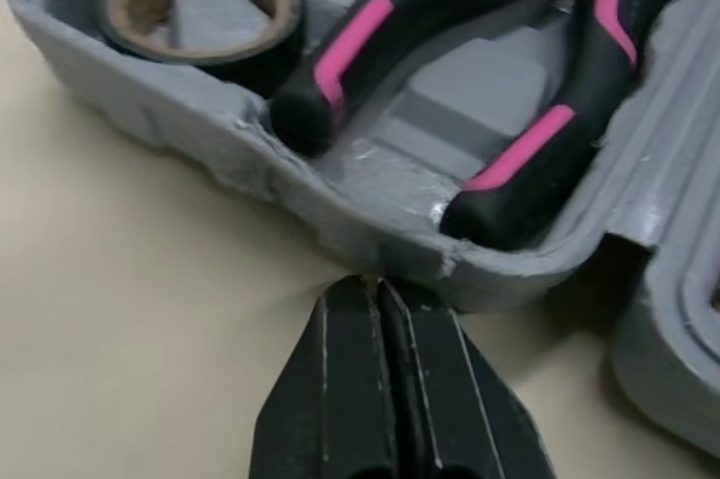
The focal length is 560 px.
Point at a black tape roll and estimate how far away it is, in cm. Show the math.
Location: (137, 2)
Edges: (104, 34), (303, 34)
Span in pixels = 303 - 104 = 199 px
True span: about 4.1 cm
Distance from the camera = focal length * true span / span in pixels = 560 * 4.1 / 199 = 11.5 cm
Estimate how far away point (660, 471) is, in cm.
9.2
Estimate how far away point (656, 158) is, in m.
0.096
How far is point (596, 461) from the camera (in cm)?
9.2
